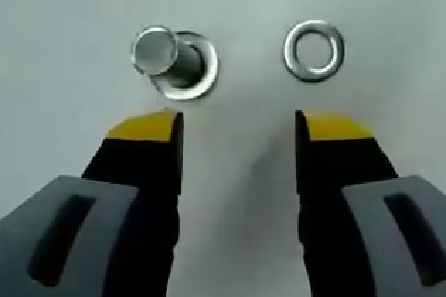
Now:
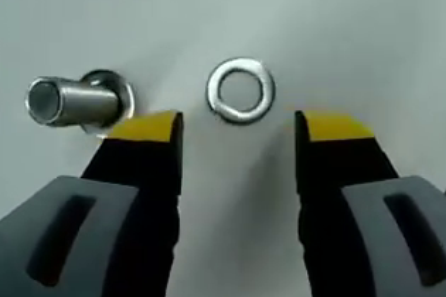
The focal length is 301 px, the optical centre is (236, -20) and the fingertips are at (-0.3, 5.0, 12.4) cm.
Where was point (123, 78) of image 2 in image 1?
[207, 40]
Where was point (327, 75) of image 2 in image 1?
[387, 37]
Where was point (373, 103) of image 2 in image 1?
[416, 73]
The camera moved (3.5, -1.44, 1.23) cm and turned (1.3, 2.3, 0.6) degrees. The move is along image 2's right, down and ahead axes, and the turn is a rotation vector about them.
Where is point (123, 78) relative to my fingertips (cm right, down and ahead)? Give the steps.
Match in image 1: (207, 40)
Lens distortion: too large to triangulate
Depth ~ 13.4 cm
Right of the camera ~ -5.5 cm
Down from the camera ~ 4.8 cm
Offset = (right, down, depth) - fingertips = (-5.5, 4.8, 13.4) - (-0.3, 5.0, 12.4) = (-5.2, -0.2, 1.0) cm
Is that point where the fingertips would close? no
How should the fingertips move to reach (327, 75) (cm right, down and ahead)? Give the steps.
Match in image 1: (387, 37)
Lens distortion: too large to triangulate
Depth ~ 15.0 cm
Right of the camera ~ 4.9 cm
Down from the camera ~ 5.1 cm
Offset = (right, down, depth) - fingertips = (4.9, 5.1, 15.0) - (-0.3, 5.0, 12.4) = (5.2, 0.1, 2.6) cm
Is that point where the fingertips would close? no
